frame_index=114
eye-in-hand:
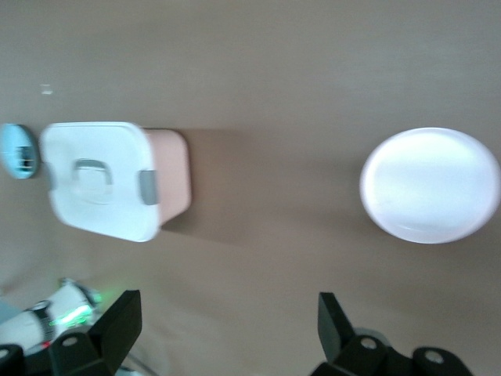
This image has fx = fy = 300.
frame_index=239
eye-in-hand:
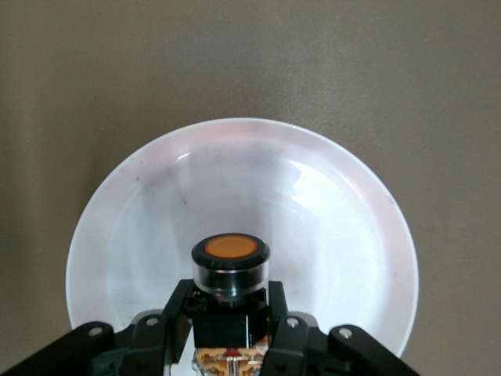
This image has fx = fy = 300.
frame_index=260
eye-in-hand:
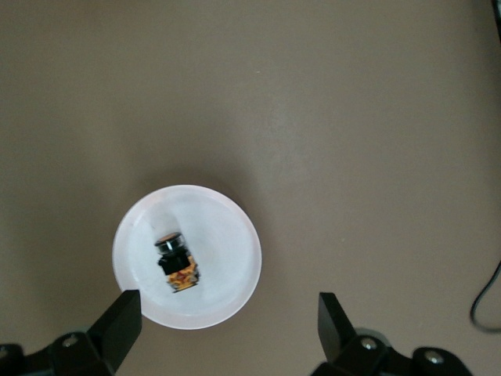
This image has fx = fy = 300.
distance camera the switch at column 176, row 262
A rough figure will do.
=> 14 inches
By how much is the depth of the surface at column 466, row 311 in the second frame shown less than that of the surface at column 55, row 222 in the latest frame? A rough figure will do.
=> 8 inches
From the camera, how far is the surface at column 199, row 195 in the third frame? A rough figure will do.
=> 15 inches
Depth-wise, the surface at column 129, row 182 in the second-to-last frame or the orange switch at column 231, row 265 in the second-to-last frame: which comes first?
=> the orange switch at column 231, row 265 in the second-to-last frame
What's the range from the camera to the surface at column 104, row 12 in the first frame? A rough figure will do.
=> 28 inches
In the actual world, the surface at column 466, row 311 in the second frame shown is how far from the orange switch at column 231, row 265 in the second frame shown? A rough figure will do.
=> 6 inches
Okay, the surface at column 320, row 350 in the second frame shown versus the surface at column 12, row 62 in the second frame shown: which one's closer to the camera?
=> the surface at column 320, row 350 in the second frame shown
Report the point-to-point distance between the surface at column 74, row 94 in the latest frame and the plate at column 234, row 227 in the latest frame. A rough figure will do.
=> 10 inches
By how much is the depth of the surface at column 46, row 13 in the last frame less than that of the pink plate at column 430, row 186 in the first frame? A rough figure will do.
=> 4 inches
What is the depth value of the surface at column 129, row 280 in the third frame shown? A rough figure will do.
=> 15 inches
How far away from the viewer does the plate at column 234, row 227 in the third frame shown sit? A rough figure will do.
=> 15 inches
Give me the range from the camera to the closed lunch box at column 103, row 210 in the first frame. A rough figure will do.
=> 25 inches
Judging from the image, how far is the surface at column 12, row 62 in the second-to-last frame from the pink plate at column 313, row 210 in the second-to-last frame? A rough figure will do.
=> 7 inches
